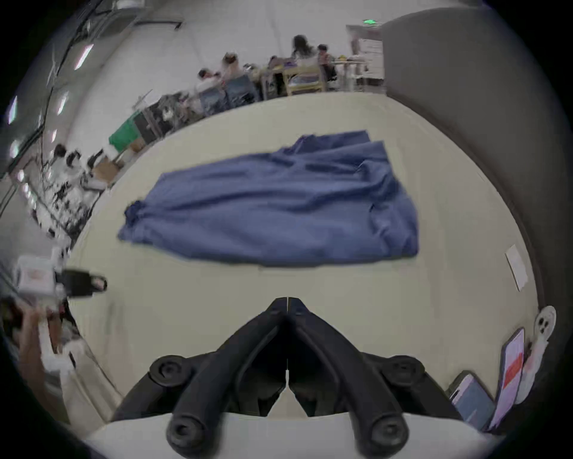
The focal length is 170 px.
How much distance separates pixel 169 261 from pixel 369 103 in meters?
0.879

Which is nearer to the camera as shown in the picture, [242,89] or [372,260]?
[372,260]

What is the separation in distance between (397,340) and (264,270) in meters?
0.170

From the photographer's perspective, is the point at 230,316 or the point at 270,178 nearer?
the point at 230,316

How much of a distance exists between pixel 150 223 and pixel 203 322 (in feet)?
0.925

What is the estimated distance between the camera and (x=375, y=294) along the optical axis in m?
0.157

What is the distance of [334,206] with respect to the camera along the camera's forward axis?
0.234 meters

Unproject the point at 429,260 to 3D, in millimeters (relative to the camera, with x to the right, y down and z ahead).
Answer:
(171, 36, 154)

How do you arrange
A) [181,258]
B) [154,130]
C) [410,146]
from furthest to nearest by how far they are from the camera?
[154,130] > [410,146] > [181,258]

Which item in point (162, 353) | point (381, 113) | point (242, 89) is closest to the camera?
point (162, 353)

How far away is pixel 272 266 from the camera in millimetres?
204

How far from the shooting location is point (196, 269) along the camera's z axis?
223 mm

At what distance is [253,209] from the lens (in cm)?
25.9

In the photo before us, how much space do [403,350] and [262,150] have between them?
0.443 meters

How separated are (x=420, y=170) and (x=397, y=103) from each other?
650 millimetres

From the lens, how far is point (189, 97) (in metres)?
2.818

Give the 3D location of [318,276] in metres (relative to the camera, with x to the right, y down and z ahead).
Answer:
(0.036, 0.052, 0.184)

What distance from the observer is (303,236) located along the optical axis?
0.212 meters

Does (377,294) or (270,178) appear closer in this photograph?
(377,294)

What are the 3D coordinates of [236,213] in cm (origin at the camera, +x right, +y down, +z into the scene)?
(-7.9, -2.6, 26.1)

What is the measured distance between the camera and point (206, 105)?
102.87 inches

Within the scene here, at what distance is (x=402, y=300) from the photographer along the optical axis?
14.4 cm

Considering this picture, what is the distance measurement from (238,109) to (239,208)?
0.998 metres
